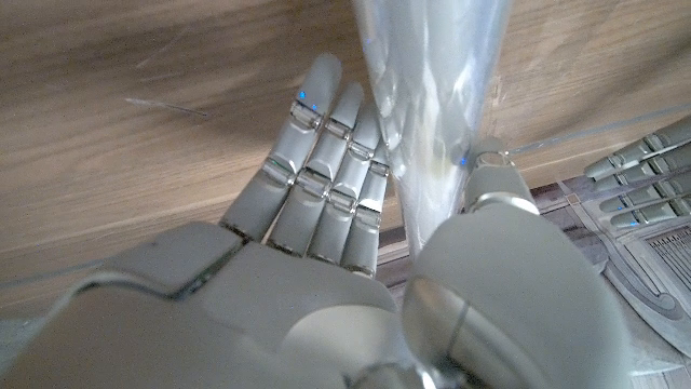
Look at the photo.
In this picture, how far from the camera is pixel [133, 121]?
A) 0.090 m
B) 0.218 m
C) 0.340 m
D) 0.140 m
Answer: D
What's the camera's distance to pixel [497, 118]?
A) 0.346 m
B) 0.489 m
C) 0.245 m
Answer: C
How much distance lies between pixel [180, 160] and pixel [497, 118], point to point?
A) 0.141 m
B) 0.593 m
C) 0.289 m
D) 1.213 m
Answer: C
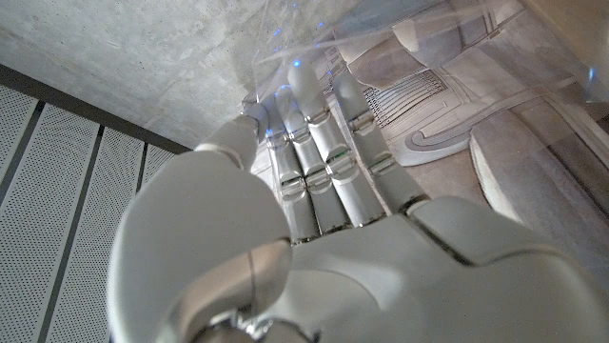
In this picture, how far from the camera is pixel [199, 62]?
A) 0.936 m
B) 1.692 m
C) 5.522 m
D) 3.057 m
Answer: A
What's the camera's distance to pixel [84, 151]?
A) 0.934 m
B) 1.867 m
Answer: A
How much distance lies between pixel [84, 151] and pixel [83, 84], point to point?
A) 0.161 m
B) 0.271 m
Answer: B
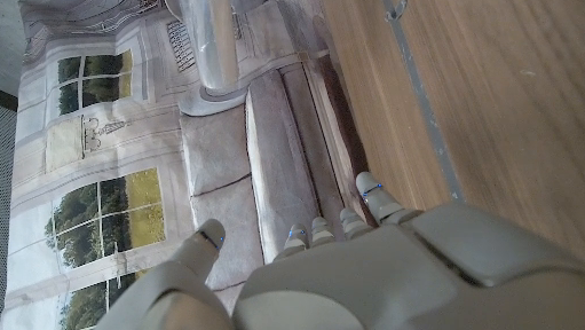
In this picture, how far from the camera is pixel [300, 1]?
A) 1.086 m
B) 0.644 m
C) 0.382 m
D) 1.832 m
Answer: B
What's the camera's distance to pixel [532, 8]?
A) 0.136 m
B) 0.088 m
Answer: A
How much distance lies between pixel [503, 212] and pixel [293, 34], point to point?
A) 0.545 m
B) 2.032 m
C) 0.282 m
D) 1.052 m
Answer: A
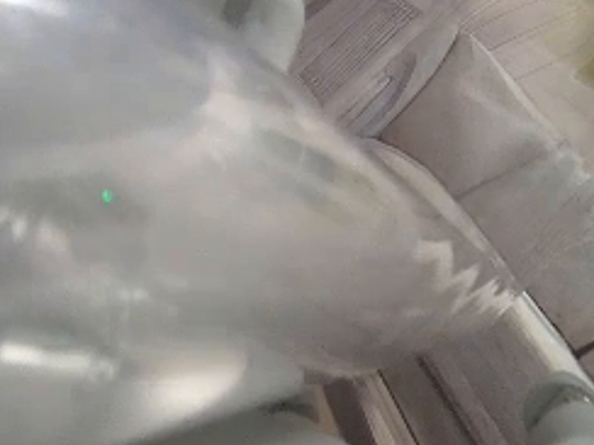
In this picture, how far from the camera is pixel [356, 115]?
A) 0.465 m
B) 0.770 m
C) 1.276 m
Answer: B
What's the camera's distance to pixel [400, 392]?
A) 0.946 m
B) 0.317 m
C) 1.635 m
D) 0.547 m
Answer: D
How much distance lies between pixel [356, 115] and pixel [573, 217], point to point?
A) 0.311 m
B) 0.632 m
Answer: A
